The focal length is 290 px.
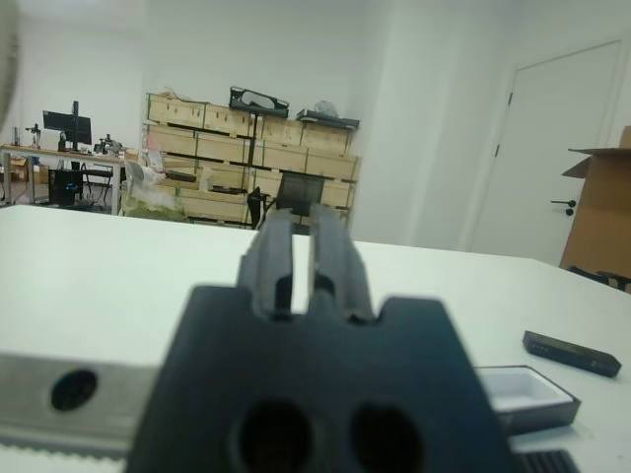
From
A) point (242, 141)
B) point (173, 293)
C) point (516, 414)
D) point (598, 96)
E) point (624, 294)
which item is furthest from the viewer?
point (242, 141)

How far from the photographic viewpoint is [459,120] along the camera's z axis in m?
3.07

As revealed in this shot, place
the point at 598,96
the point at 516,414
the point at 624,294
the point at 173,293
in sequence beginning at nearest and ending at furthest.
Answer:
the point at 516,414
the point at 173,293
the point at 624,294
the point at 598,96

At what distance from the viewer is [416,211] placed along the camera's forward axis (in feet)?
10.63

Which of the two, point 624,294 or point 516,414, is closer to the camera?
point 516,414

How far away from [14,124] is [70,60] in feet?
3.46

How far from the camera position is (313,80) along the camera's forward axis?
135.20 inches

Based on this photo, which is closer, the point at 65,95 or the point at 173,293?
the point at 173,293

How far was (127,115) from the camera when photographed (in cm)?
349.7

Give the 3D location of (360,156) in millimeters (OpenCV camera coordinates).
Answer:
(654, -905, 3197)

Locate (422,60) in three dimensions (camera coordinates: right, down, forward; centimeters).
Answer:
(124.0, -181.5, 295.1)

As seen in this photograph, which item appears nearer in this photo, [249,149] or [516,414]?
[516,414]

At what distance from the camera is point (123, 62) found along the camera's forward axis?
338.4 centimetres

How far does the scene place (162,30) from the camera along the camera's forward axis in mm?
3190

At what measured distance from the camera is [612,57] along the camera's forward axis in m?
1.96

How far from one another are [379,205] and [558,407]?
313.0 centimetres

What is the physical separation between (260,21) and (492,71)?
2559 millimetres

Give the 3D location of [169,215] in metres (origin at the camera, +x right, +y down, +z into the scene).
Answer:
(-1.121, -0.196, 2.473)

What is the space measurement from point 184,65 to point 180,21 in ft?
1.50

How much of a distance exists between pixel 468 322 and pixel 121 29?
4.52m

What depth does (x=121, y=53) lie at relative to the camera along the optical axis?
336.8 cm

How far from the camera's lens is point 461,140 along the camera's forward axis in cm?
310.4

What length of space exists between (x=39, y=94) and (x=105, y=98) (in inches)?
30.87
